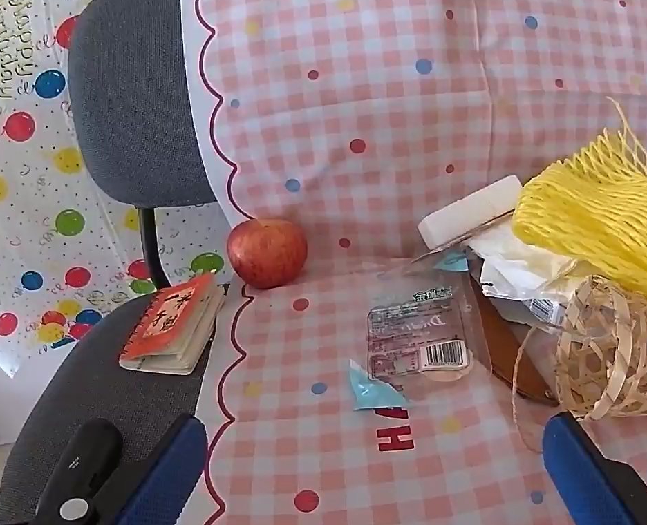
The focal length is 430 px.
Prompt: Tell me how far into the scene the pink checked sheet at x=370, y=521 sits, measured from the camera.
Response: The depth is 21.3 cm.

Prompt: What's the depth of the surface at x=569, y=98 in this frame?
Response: The surface at x=569, y=98 sits about 37.5 cm away.

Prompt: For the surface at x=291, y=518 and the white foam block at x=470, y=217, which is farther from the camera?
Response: The white foam block at x=470, y=217 is further away.

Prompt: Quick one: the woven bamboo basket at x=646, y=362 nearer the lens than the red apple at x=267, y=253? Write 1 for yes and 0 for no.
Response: 1

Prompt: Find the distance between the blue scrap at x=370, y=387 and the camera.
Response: About 29.2 cm.

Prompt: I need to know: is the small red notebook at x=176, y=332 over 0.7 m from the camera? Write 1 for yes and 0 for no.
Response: 0

